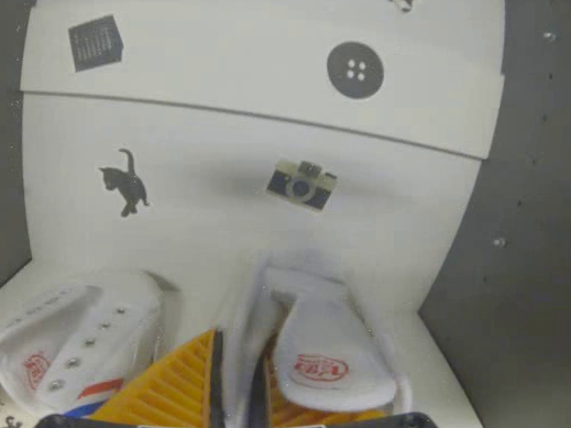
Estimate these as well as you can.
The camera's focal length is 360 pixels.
Question: Checking: how far is the point at (x=469, y=343) from my camera right now? A rough figure will do.
Answer: 8 inches

Question: How far off is the point at (x=508, y=124) from whoever took this picture? A rough figure will do.
Answer: 8 inches

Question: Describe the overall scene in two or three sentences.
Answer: Two white shoes with red markings sit in front of a pale surface decorated with small pictures. Orange ridged gripper fingers reach in from the bottom, close to the shoes. Grey surfaces border the scene on both sides.

Question: Out of the point at (x=51, y=265) and the point seen at (x=262, y=78), which is closer in?
Answer: The point seen at (x=262, y=78)

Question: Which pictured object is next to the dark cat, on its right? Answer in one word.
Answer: Camera

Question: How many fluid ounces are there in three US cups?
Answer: There are 24 US fluid ounces in three US cups.

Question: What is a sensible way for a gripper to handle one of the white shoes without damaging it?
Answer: Grip it gently but firmly by a sturdy part so that the soft material isn't crushed.

